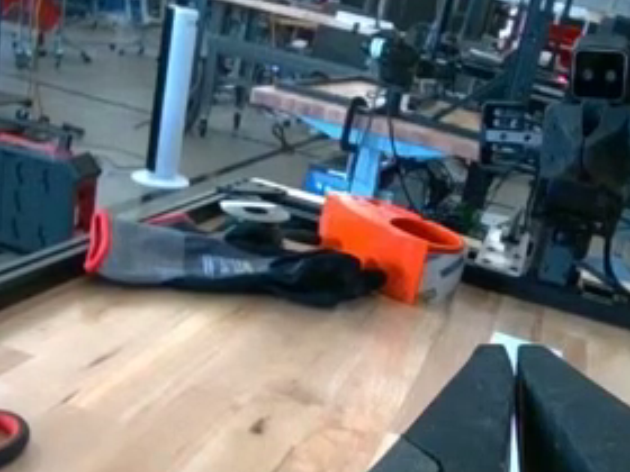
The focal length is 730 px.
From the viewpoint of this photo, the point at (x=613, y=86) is fifty-six centimetres away.
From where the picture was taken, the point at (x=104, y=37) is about five hundred nine centimetres away.
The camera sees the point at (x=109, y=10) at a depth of four hundred ninety-eight centimetres.
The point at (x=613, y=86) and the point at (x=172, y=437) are forty-two centimetres apart.
